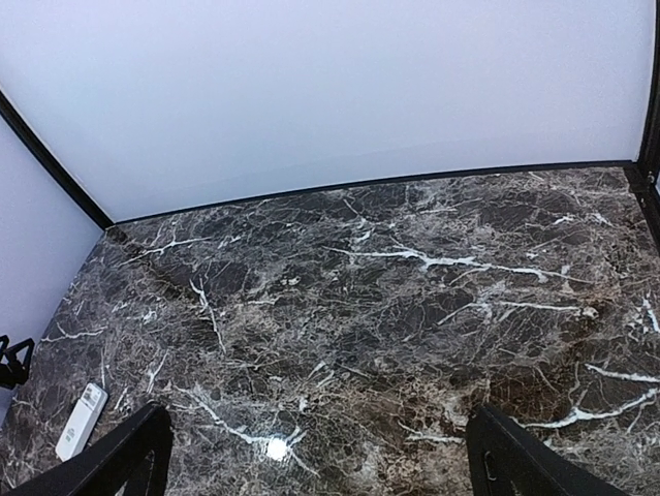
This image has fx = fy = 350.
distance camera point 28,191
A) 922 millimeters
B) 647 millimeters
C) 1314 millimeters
B
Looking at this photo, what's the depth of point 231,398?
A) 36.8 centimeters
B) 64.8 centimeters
A
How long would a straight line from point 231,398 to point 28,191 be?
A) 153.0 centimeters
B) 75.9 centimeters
B
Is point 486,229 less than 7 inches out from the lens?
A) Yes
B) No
B
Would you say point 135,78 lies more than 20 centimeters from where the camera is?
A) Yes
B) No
A
